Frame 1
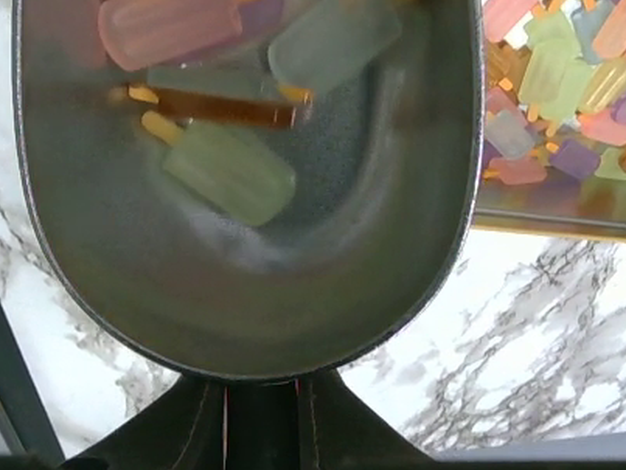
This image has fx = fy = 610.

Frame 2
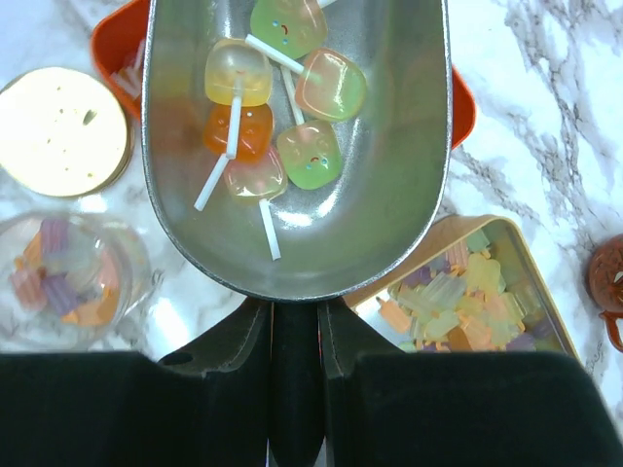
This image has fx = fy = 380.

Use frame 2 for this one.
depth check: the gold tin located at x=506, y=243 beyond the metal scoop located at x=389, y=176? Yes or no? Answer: yes
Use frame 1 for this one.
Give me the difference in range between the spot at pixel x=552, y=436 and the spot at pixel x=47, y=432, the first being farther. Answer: 145 mm behind.
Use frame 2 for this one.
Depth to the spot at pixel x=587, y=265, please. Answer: Close to 354 mm.
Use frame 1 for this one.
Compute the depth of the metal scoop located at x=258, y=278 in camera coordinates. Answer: 123 mm, roughly.
